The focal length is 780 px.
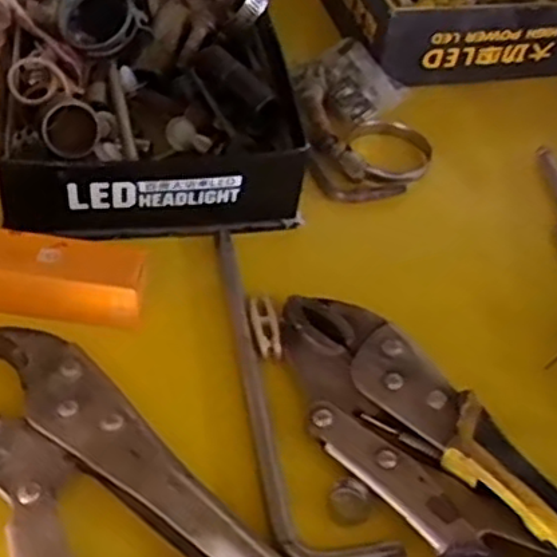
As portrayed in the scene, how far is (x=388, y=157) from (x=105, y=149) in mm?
163

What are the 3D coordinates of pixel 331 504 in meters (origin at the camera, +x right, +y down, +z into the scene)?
(0.020, 0.085, 0.307)

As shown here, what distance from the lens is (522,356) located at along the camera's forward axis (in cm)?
36.6

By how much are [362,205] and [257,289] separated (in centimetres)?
7.8

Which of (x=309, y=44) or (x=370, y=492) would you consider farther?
(x=309, y=44)

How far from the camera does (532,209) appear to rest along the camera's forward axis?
43.7cm

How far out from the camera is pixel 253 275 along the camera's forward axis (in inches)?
15.04

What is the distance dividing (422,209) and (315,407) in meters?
0.14

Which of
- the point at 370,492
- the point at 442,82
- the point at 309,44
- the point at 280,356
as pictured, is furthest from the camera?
the point at 309,44

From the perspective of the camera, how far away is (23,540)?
27.3 cm

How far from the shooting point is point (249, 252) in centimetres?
39.1

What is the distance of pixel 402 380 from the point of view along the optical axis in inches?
13.00

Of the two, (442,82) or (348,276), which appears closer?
(348,276)

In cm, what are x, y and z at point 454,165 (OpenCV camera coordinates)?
(10.2, -6.6, 45.0)

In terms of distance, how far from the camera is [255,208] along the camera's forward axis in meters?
0.39

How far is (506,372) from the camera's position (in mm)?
359

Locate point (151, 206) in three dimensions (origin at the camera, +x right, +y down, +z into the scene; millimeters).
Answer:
(-61, -35, 375)

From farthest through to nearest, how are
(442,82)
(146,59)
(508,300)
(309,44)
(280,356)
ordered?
(309,44) > (442,82) > (146,59) > (508,300) > (280,356)

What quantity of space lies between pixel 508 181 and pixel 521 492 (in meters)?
0.21

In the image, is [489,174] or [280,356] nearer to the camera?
[280,356]

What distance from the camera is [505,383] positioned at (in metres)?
0.35

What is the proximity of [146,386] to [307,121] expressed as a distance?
0.620 ft

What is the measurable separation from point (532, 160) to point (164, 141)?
22.0 centimetres
